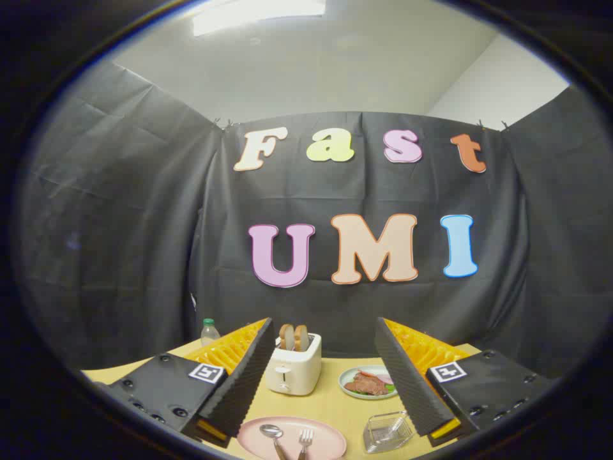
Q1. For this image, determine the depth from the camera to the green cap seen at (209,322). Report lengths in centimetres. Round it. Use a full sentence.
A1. The camera sees the green cap seen at (209,322) at a depth of 49 centimeters.

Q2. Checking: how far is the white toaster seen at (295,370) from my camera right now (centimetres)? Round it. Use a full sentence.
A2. The white toaster seen at (295,370) lies at roughly 39 centimeters from the camera.

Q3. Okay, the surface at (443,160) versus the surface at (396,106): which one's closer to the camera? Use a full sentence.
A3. Comparing the surface at (443,160) with the surface at (396,106), the nearer to the camera is the surface at (443,160).

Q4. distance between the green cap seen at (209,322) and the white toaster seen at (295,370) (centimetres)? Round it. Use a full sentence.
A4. Between the green cap seen at (209,322) and the white toaster seen at (295,370), the distance is 28 centimeters.

